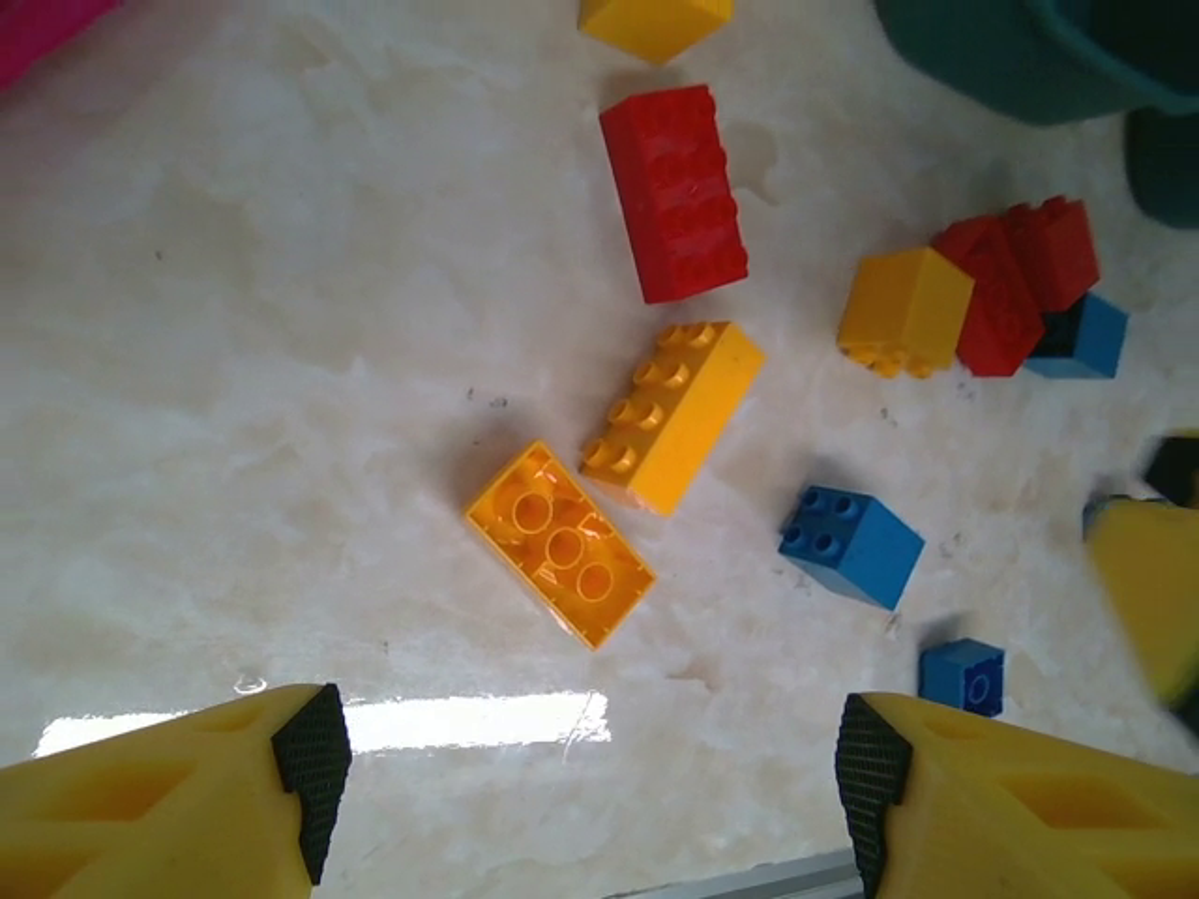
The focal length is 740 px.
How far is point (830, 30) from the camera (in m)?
0.283
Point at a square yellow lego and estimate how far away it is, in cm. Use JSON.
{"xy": [909, 298], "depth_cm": 27.5}
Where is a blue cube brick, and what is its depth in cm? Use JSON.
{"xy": [843, 534], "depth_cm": 27.3}
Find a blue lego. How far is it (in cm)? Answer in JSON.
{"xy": [1080, 345], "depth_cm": 32.8}
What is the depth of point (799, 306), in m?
0.288
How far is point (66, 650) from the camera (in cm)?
18.3
